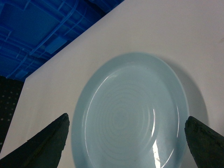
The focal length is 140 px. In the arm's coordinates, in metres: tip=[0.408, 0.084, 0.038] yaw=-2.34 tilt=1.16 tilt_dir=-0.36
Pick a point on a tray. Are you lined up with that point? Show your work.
Tray: pixel (130, 112)
Spot straight below the gripper: (168, 132)
Gap right in the image: about -0.047 m
Gap up in the image: about 0.031 m
Image right, in the arm's axes = (cos(yaw), sin(yaw)) = (cos(-2.34), sin(-2.34)) = (-0.696, -0.718)
Image up, in the arm's axes = (-sin(yaw), cos(yaw)) = (0.718, -0.696)
Move = gap right * image right + gap up * image up = -0.047 * (-0.696, -0.718) + 0.031 * (0.718, -0.696) = (0.055, 0.012) m
Target = tip + move = (0.408, 0.084) + (0.055, 0.012) = (0.463, 0.096) m
Distance to move = sqrt(0.055^2 + 0.012^2) = 0.056 m
Lined up (within 0.02 m)? 0.056 >= 0.02, so no
